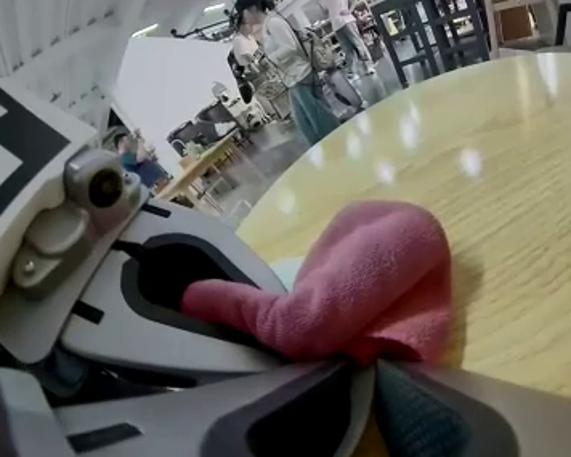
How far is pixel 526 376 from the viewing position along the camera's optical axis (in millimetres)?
55

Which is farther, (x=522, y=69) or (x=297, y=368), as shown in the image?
(x=522, y=69)

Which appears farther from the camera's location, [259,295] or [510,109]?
[510,109]

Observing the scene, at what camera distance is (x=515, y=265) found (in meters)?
0.08

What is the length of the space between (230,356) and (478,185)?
18.1cm

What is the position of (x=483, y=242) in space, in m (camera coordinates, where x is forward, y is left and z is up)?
(0.104, -0.109, -0.008)

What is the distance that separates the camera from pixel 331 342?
9.9 centimetres

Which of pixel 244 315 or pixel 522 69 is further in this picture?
pixel 522 69

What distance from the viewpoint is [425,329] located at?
0.299ft

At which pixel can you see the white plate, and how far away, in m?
[355, 428], 0.082 m

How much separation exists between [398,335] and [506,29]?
3.38 meters

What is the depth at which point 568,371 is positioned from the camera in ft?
0.14

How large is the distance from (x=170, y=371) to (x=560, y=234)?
19.6 cm

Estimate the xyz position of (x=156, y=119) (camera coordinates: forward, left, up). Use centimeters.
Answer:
(446.4, 256.6, 204.1)

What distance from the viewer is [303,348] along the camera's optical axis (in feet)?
0.30

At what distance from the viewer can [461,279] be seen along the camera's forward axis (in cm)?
10.2

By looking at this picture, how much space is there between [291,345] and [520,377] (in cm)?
9.8

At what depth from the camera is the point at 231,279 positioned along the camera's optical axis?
0.13 m
